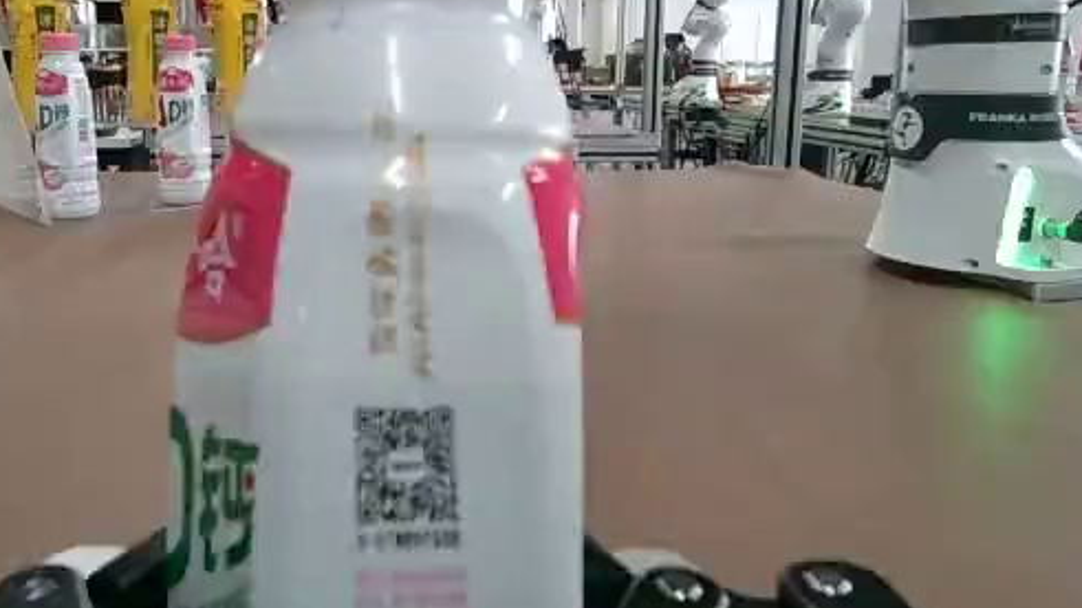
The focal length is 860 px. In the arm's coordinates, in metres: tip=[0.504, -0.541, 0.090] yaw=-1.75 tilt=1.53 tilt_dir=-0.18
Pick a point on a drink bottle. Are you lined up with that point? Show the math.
Drink bottle: pixel (377, 399)
Spot straight below the gripper: below the image
Error right in the image ≈ 0.003 m
Error up in the image ≈ -0.052 m, after correcting for the viewing angle (in raw pixels, the point is above the landing spot)
Image right, in the arm's axes = (cos(yaw), sin(yaw)) = (cos(-1.75), sin(-1.75)) = (-0.178, -0.984)
Image up, in the arm's axes = (-sin(yaw), cos(yaw)) = (0.984, -0.178)
Move = error right × image right + error up × image up = 0.003 × (-0.178, -0.984) + (-0.052) × (0.984, -0.178) = (-0.052, 0.006) m
New position = tip + move = (0.504, -0.541) + (-0.052, 0.006) = (0.452, -0.535) m
Length of the move = √((-0.052)² + 0.006²) = 0.052 m
Lined up (within 0.02 m)? 0.052 ≥ 0.02, so no
